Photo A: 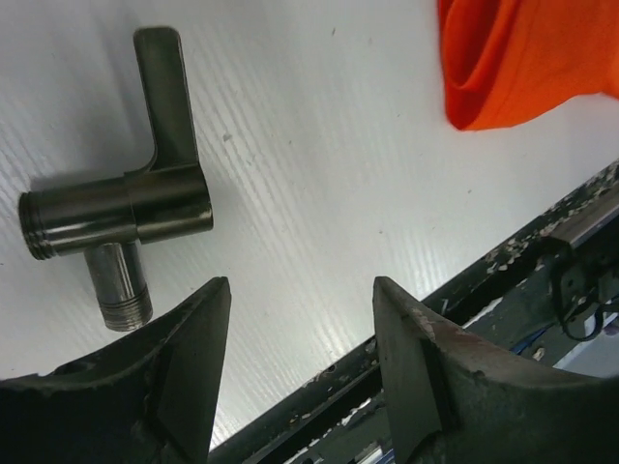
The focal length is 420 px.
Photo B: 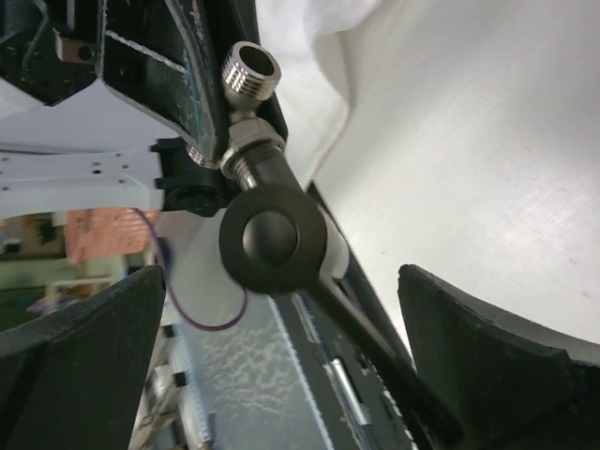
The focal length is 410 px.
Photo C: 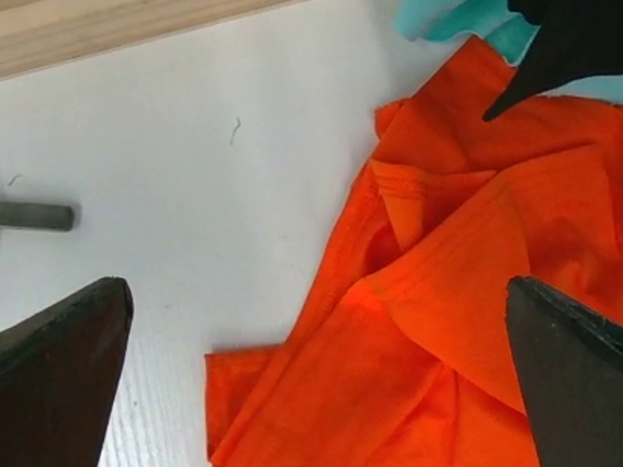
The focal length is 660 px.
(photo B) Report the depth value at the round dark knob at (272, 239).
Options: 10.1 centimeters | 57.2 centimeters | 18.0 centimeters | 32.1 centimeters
10.1 centimeters
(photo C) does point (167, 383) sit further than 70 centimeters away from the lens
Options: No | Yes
No
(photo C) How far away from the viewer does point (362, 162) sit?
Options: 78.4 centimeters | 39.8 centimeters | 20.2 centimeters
39.8 centimeters
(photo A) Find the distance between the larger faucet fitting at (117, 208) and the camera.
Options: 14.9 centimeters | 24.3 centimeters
14.9 centimeters
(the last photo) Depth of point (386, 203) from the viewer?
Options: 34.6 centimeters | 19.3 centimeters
34.6 centimeters
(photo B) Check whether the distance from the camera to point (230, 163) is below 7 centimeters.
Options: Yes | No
No
